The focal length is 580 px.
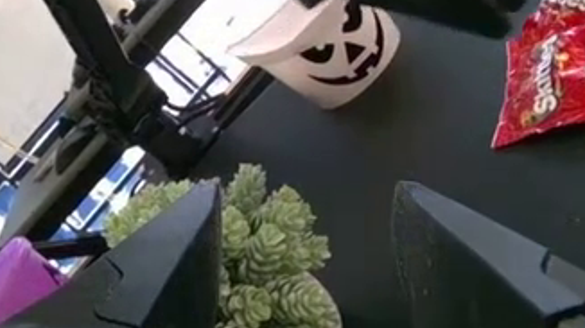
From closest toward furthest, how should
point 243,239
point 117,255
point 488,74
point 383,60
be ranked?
point 117,255 < point 243,239 < point 488,74 < point 383,60

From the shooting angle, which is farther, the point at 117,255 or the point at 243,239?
the point at 243,239

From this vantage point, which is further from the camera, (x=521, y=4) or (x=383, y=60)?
(x=383, y=60)

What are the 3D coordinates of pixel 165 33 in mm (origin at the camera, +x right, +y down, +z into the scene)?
(-257, -266, 1150)

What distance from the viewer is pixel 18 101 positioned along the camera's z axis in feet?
9.87

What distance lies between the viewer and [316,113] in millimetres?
590

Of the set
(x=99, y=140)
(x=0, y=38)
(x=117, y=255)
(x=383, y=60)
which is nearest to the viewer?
(x=117, y=255)

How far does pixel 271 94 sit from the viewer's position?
0.73 m

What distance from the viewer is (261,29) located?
1.709 ft

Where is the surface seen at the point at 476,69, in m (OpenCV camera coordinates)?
(0.135, -0.071, 0.434)

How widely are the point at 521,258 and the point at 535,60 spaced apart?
32.3cm

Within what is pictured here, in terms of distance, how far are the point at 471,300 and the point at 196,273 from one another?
0.120 ft

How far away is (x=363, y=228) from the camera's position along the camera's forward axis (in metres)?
0.41

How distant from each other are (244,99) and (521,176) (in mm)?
486

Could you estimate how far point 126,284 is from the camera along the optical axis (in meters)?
0.07

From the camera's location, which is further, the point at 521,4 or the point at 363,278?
the point at 363,278

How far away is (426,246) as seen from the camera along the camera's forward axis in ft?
0.30

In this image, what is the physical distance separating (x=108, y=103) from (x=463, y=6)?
1.568 ft

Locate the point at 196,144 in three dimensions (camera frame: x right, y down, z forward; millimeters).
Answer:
(-124, -26, 744)

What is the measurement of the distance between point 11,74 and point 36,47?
7.57 inches

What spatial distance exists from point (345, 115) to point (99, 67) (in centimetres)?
27.7

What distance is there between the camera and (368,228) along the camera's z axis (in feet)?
1.33

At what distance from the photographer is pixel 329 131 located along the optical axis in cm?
54.6
